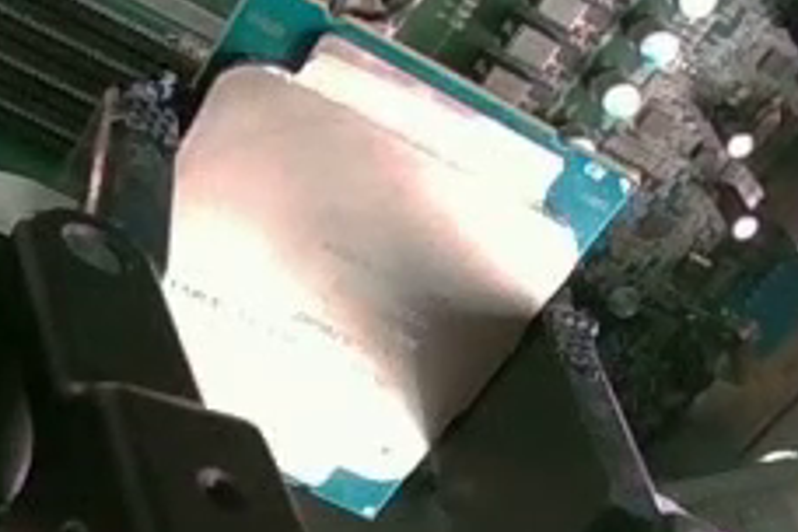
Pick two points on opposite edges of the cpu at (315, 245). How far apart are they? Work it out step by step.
Physical size ≈ 4.3 cm
Opposite edges: (171, 163), (505, 354)
Size in the image = √((505 - 171)² + (354 - 163)²) = 385 px
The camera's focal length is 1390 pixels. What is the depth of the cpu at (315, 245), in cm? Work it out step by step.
Distance = focal length · physical size / size in the image = 1390 · 4.3 / 385 = 15.5 cm
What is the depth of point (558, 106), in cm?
30.9
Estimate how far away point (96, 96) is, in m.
0.307
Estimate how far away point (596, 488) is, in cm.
12.8
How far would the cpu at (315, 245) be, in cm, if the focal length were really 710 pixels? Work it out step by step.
Distance = focal length · physical size / size in the image = 710 · 4.3 / 385 = 7.9 cm
